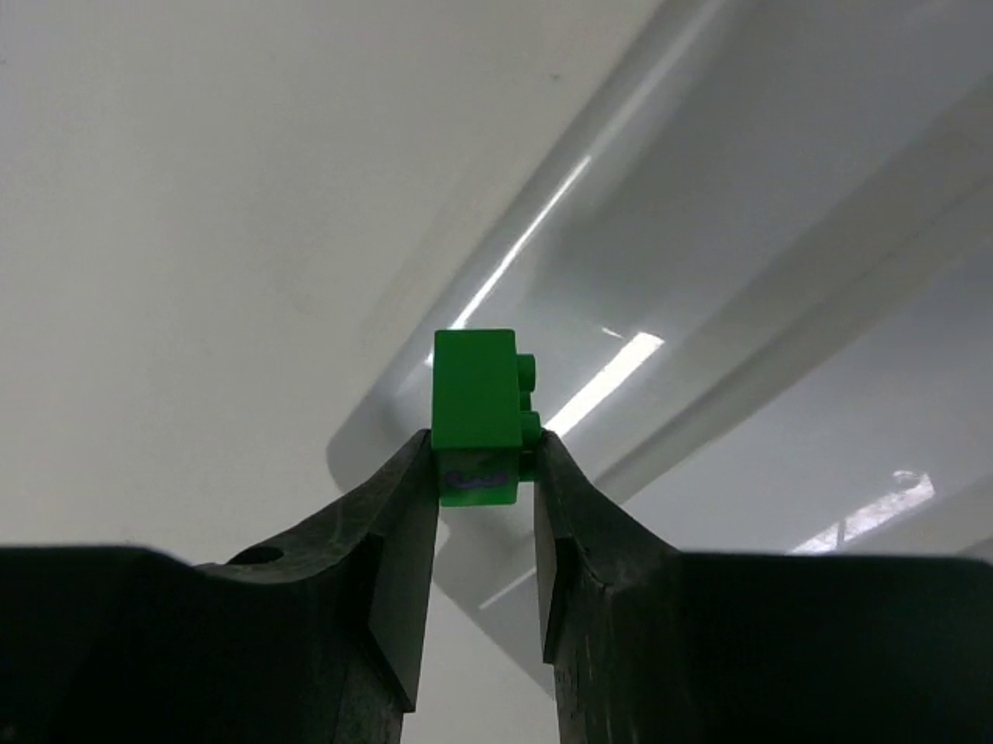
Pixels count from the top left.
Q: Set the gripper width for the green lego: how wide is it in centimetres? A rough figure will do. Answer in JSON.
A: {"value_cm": 2}
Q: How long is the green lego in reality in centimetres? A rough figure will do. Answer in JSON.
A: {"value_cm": 4}
